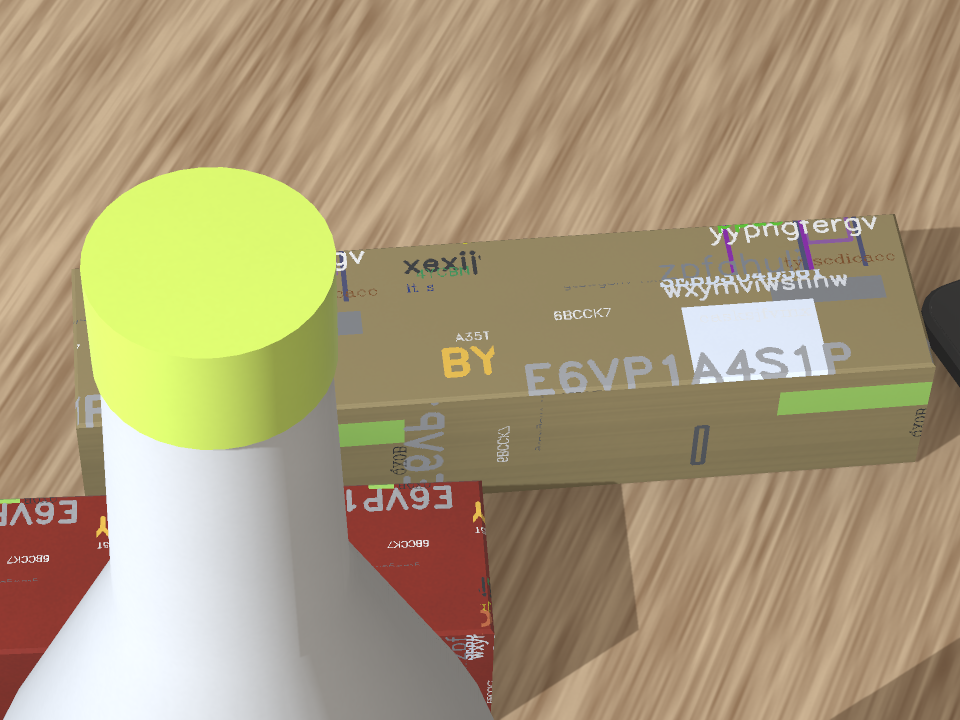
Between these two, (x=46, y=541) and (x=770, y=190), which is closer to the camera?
(x=46, y=541)

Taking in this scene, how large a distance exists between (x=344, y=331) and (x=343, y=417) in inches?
0.89

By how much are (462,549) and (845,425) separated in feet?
0.347

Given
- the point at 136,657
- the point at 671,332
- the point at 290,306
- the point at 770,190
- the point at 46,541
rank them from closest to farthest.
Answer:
1. the point at 290,306
2. the point at 136,657
3. the point at 46,541
4. the point at 671,332
5. the point at 770,190

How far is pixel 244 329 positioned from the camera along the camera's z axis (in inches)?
13.51

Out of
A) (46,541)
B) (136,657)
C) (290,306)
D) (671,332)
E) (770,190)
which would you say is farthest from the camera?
(770,190)

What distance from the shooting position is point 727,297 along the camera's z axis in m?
0.697

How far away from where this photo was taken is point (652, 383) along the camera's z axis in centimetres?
68.0

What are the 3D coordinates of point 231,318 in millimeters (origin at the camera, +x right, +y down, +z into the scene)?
(-29, -5, 344)

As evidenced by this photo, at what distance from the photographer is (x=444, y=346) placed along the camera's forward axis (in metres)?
0.686

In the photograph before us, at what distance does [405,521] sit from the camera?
2.145 ft

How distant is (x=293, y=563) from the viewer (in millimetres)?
376

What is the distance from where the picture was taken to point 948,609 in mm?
687

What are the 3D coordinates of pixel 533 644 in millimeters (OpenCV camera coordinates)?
(12, 65, 679)

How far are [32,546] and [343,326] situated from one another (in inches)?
3.60

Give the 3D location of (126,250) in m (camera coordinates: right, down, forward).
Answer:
(-0.042, -0.013, 0.351)

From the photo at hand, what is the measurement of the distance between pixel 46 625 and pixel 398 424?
0.317 feet

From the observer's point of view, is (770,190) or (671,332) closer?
(671,332)

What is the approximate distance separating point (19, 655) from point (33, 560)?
0.94 inches

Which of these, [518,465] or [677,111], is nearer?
[518,465]

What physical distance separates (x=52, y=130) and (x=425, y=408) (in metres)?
0.158

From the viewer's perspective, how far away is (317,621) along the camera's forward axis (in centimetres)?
38.9

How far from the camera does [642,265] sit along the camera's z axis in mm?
703
